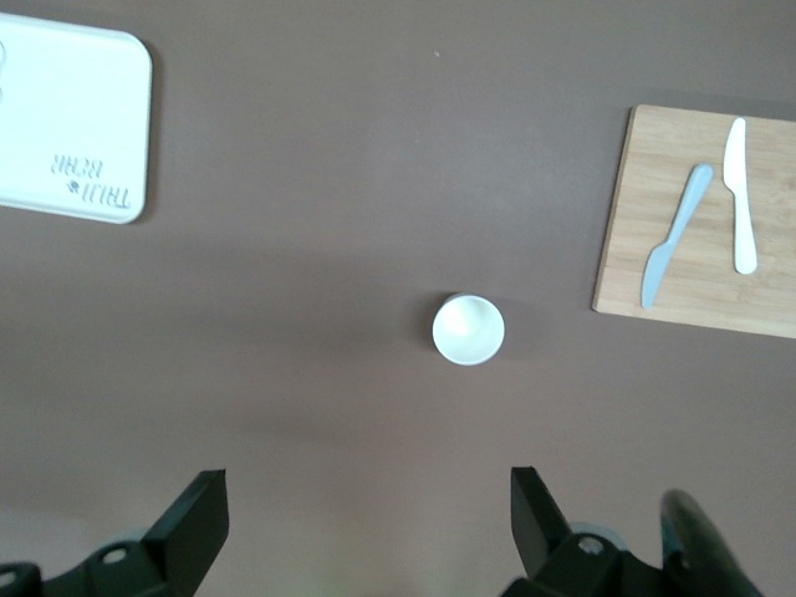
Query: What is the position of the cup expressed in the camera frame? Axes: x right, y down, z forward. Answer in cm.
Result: (8.2, 3.6, 58.6)
